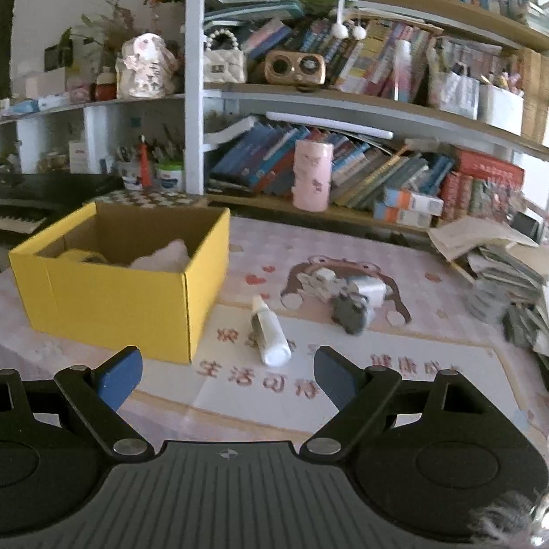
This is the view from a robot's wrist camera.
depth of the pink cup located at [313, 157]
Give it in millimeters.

704 mm

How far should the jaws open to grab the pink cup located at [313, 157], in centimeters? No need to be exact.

8 cm

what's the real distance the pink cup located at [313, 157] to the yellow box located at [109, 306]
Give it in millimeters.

571 mm

